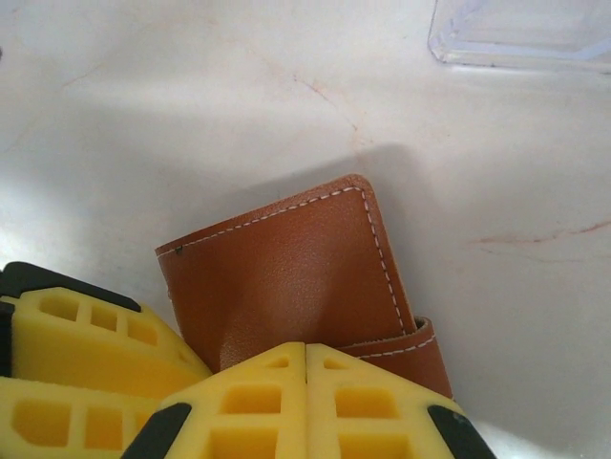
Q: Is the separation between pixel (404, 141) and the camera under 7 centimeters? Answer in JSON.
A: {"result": false}
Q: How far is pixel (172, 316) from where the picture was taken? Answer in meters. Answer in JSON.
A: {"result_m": 0.139}
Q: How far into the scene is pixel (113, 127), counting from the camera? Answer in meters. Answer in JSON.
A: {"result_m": 0.144}
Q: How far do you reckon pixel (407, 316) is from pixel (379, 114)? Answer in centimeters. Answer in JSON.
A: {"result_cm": 5.4}
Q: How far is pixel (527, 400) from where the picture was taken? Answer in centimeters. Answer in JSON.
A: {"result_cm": 9.3}
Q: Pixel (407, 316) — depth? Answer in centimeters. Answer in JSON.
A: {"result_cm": 8.9}
